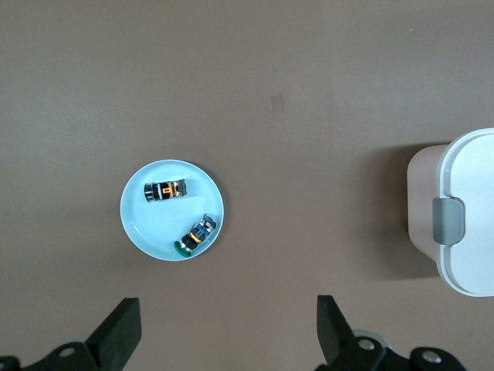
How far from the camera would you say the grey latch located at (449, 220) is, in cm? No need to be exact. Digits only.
40

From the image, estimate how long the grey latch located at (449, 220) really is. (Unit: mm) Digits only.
66

